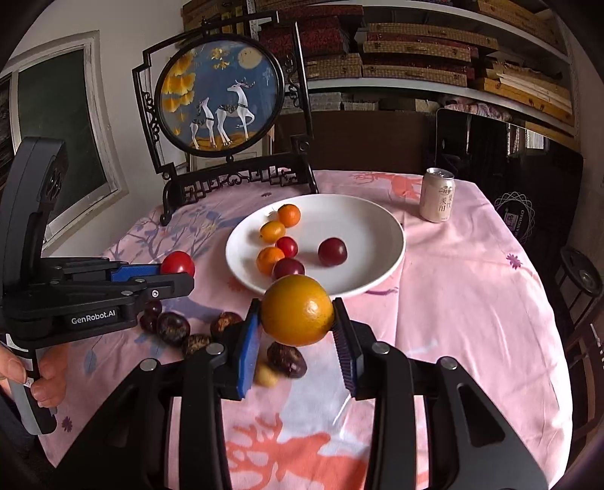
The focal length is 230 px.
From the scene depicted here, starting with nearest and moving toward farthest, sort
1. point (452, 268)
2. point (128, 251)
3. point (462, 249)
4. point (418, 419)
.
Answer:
1. point (418, 419)
2. point (452, 268)
3. point (462, 249)
4. point (128, 251)

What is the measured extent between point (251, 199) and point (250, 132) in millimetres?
160

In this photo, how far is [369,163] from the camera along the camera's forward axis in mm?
1065

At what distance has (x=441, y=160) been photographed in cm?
85.8

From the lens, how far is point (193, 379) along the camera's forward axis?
6.1 centimetres

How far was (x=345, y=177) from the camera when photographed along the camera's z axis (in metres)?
0.582

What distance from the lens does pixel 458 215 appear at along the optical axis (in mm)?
381

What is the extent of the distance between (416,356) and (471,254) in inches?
7.69

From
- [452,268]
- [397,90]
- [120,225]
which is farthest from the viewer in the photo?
[120,225]

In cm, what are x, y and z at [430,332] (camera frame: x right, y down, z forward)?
(13.9, 9.1, 20.6)

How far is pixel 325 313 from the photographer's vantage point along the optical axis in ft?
0.355

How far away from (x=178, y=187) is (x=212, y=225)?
0.626ft

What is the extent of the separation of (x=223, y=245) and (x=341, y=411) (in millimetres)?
300

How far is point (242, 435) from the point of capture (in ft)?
0.485

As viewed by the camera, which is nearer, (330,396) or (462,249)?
(330,396)

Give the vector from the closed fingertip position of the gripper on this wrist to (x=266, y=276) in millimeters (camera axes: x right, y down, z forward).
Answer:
(-42, 2, 169)

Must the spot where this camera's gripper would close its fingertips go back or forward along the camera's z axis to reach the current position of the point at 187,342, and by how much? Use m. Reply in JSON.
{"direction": "forward", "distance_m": 0.076}

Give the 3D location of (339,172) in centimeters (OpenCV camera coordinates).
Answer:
(11.3, -20.3, 61.3)

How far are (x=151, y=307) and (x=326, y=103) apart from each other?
46.99 inches

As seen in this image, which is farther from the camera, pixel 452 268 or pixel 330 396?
pixel 452 268

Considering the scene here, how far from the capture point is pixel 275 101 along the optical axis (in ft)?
1.457

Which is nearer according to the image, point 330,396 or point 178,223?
point 330,396

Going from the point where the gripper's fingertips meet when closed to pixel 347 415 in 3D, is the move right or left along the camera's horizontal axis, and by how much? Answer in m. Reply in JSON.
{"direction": "right", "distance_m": 0.040}

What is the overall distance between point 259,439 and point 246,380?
0.447ft

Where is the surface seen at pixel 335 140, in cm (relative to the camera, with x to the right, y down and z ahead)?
(18.6, -53.3, 107.9)

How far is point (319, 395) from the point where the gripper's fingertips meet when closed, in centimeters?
10.8

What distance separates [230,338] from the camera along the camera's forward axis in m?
0.089
